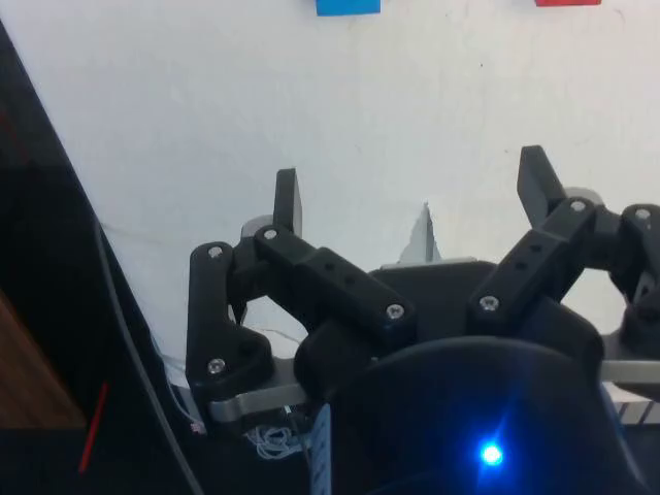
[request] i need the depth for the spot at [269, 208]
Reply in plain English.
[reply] The estimated depth of the spot at [269, 208] from the camera is 70.6 cm.
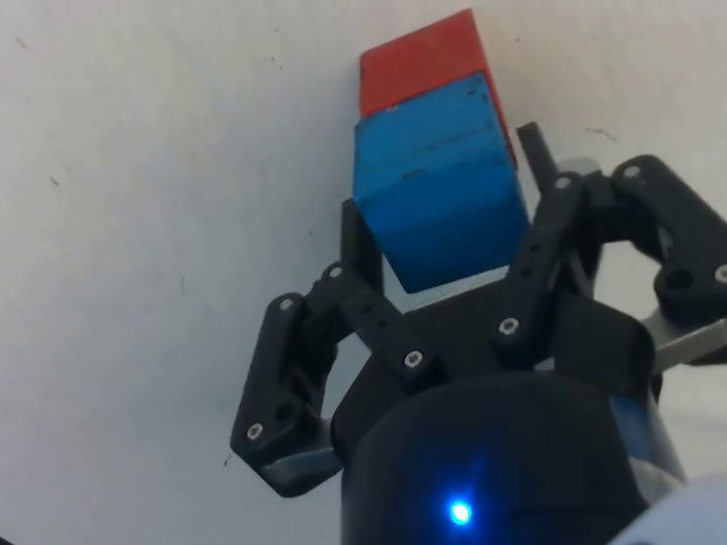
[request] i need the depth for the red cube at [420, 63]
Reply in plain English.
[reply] The estimated depth of the red cube at [420, 63] from the camera is 26.3 cm.
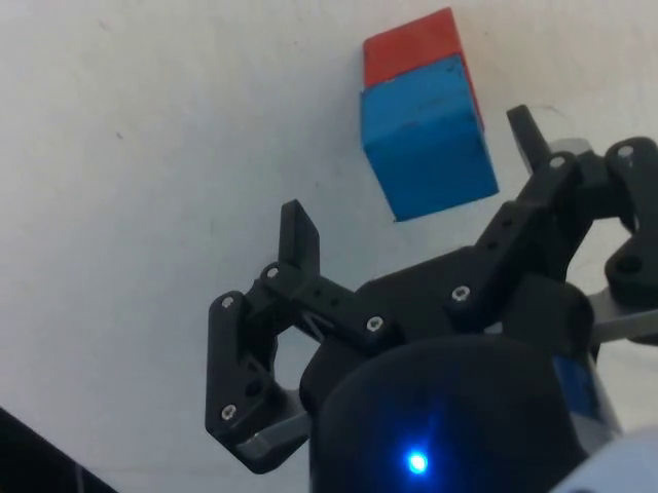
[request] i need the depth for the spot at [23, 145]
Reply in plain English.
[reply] The estimated depth of the spot at [23, 145] from the camera is 39.3 cm.
